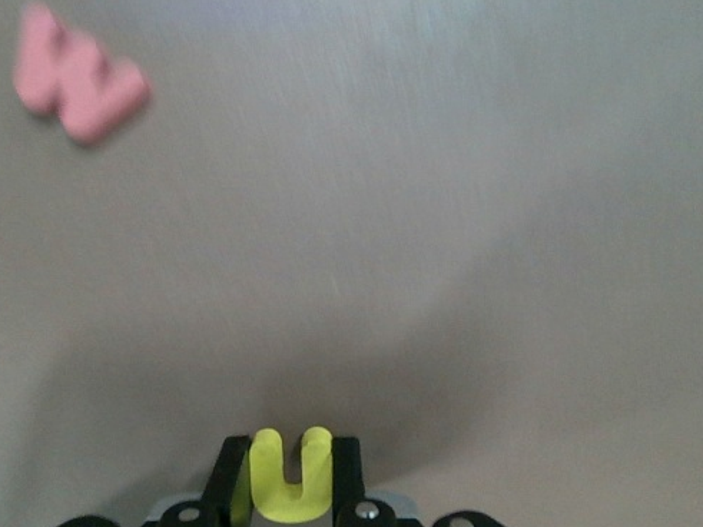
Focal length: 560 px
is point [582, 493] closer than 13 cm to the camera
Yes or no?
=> No
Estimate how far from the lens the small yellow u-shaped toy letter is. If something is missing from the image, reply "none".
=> 14.7 cm
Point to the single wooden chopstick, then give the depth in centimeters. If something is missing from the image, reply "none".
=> none
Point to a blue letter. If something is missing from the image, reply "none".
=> none
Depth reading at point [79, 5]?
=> 15.0 cm
